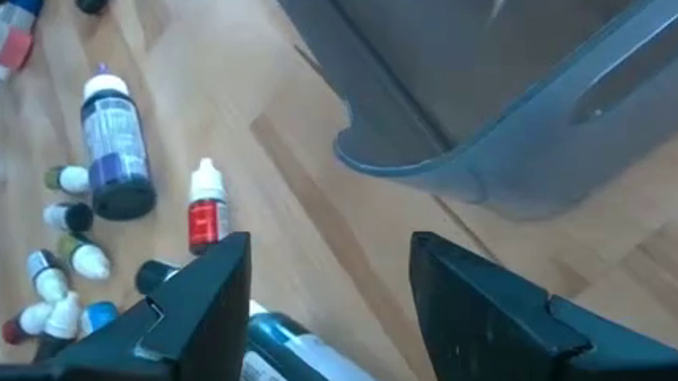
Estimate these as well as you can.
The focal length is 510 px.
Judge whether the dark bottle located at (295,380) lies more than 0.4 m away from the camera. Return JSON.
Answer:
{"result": false}
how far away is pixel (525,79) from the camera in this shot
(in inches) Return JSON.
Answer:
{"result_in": 7.1}
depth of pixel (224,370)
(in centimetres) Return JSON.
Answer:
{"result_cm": 7.9}
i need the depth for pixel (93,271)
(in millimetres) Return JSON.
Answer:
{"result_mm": 286}
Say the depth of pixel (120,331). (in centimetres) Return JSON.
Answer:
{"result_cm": 6.3}
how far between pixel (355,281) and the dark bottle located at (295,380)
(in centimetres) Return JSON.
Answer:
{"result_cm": 4.8}
